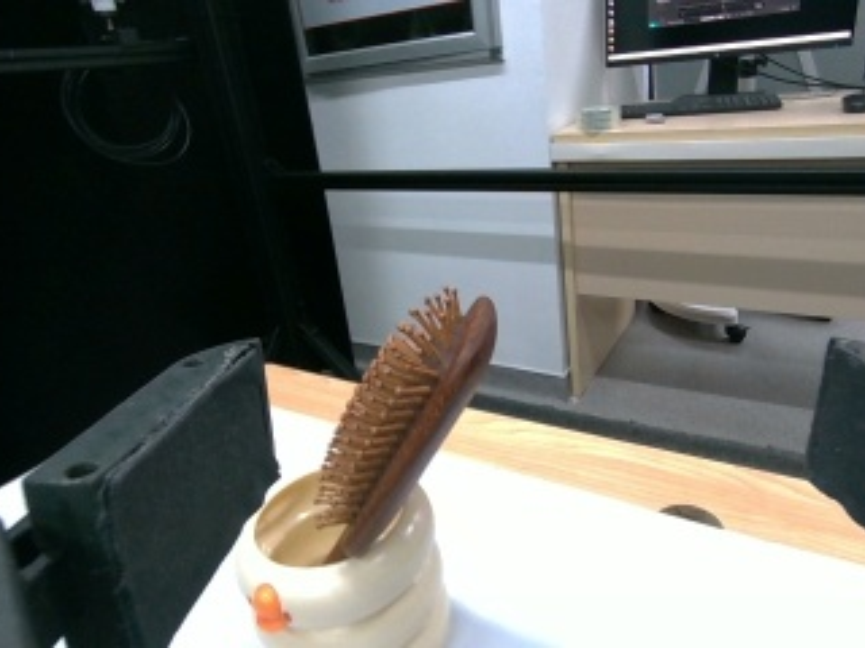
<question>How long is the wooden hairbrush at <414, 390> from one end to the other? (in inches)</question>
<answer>4.4 in</answer>
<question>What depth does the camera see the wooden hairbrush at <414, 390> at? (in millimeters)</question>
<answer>233 mm</answer>
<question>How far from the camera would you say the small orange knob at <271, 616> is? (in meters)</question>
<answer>0.264 m</answer>
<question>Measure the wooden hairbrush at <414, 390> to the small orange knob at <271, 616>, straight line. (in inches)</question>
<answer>5.1 in</answer>
